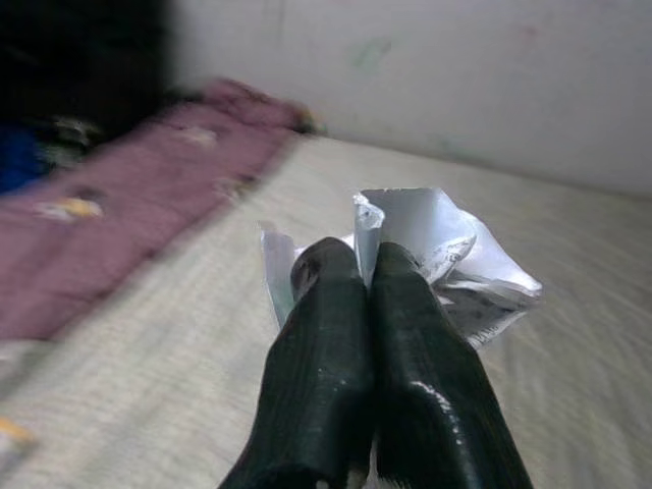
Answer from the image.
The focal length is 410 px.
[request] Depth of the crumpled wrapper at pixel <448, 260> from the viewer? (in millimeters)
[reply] 106mm
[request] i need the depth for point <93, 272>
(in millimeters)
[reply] 666mm
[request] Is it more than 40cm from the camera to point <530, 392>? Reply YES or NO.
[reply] YES
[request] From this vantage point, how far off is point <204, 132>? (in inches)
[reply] 46.7in
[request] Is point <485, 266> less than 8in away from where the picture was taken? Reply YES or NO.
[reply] YES
